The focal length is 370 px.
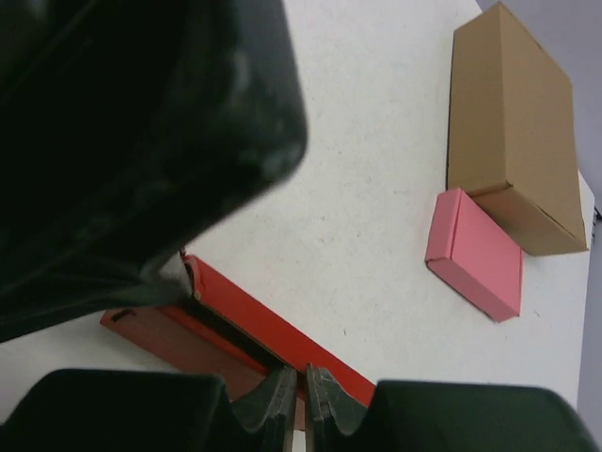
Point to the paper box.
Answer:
(273, 325)

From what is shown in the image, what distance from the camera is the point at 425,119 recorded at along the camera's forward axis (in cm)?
40.4

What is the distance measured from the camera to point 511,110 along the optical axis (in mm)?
375

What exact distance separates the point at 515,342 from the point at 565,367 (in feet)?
0.392

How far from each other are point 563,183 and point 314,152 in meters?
0.310

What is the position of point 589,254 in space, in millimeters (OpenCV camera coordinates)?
(474, 49, 598)

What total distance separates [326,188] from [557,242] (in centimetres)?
28.6

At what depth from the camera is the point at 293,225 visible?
268 millimetres

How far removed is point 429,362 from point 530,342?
192 millimetres

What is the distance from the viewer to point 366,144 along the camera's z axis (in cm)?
33.6

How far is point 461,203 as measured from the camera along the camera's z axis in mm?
353

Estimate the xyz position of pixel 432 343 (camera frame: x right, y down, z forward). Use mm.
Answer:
(118, 105, 326)

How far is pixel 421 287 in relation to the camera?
0.335 meters

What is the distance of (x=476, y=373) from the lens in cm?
35.2

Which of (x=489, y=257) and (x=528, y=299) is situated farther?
(x=528, y=299)

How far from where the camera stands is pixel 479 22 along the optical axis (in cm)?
44.8

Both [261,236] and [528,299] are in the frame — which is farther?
[528,299]

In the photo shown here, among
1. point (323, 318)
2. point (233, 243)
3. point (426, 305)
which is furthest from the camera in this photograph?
point (426, 305)
